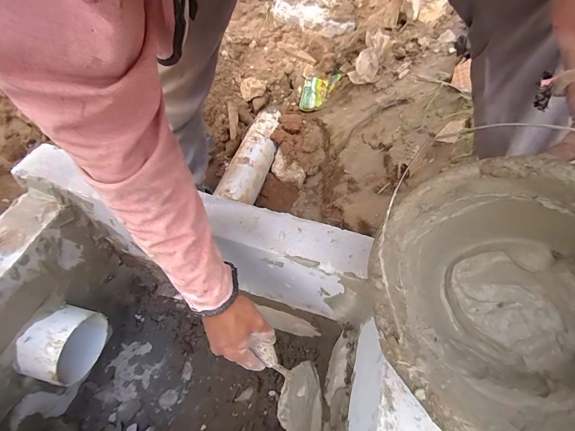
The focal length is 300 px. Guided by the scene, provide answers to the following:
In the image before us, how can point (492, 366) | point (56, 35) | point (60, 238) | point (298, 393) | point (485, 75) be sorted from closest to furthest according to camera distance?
point (56, 35) < point (492, 366) < point (485, 75) < point (298, 393) < point (60, 238)

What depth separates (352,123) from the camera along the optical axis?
870 millimetres

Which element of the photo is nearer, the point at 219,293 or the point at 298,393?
the point at 219,293

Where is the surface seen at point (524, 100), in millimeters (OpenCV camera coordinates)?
(281, -136, 364)

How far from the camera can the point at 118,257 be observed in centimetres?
63.2

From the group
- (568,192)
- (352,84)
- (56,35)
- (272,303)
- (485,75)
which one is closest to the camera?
(56,35)

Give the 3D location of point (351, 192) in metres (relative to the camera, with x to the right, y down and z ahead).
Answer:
(0.171, -0.061, 0.809)

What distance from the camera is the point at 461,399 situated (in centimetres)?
26.2

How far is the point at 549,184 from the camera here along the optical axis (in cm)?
25.1

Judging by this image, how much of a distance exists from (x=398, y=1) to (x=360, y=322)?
0.899 metres

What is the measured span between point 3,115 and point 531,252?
1.164 m

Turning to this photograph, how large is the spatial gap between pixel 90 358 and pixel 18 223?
26.0 cm

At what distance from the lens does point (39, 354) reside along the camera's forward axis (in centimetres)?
44.0

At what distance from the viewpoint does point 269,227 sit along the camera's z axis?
0.448 meters

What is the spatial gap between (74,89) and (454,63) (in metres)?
0.828

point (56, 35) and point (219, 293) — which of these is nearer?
point (56, 35)

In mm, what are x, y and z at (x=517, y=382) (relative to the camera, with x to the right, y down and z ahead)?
(235, 171, 308)

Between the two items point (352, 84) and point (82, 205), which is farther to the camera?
point (352, 84)

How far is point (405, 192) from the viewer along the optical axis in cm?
71.8

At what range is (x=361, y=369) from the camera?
440 mm

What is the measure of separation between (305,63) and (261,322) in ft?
3.059

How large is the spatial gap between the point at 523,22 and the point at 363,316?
42.4cm

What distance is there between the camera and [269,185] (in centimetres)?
94.3
